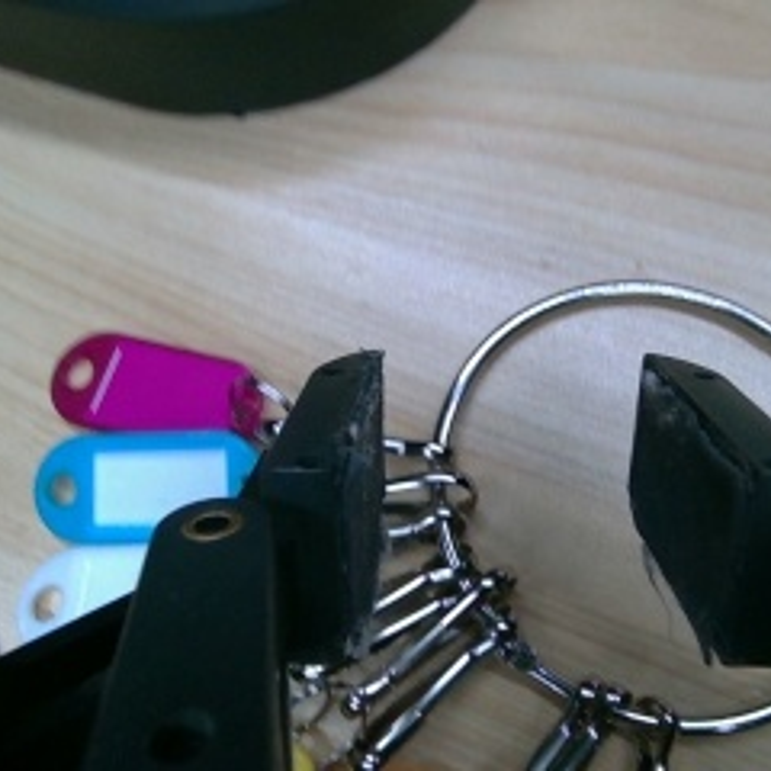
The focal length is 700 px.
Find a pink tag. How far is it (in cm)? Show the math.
Location: (133, 383)
Endpoints: (52, 379), (258, 388)
Apparent span = √((258 − 52)² + (388 − 379)²) = 206 px
True span ≈ 4.5 cm
Distance from the camera = focal length × true span ÷ apparent span = 700 × 4.5 ÷ 206 = 15.3 cm
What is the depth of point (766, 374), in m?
0.141
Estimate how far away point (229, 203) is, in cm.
16.1
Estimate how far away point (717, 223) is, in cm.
15.3
